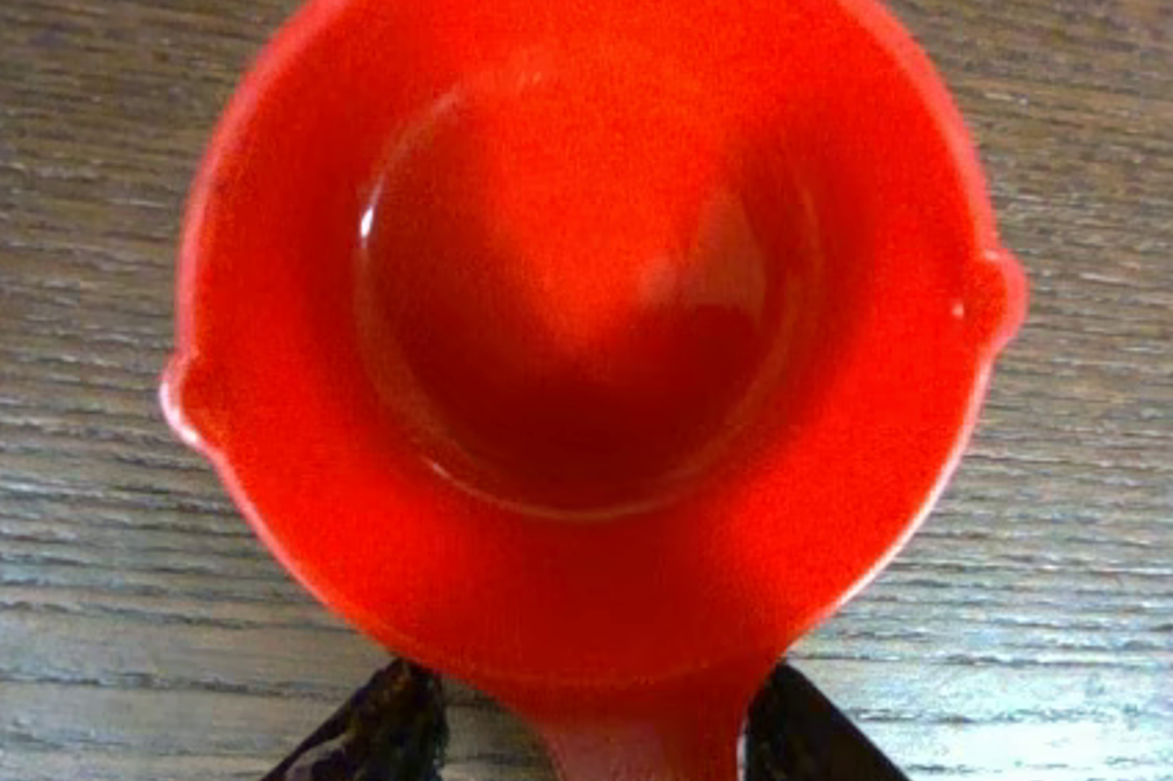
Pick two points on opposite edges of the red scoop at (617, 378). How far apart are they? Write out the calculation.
Actual size ~ 6.1 cm
Edges: (199, 176), (914, 522)
Size in pixels = sqrt((914 - 199)**2 + (522 - 176)**2) = 794 px
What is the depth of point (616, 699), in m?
0.074
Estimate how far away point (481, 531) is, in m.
0.085
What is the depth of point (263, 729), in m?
0.098
